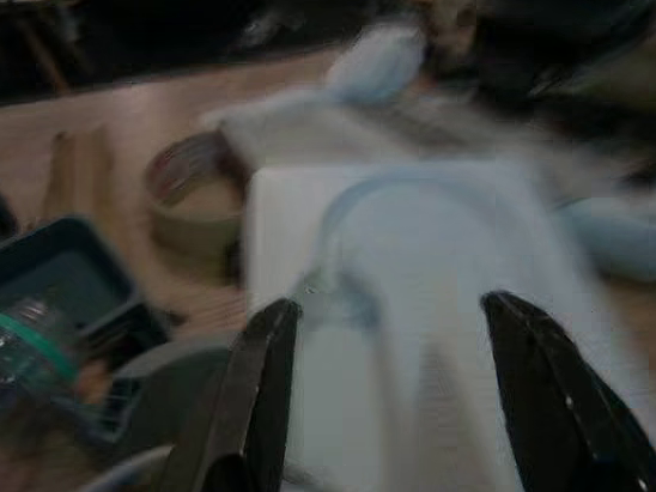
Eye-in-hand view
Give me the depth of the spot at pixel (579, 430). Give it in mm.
67 millimetres.
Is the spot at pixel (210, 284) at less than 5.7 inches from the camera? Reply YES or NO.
NO.
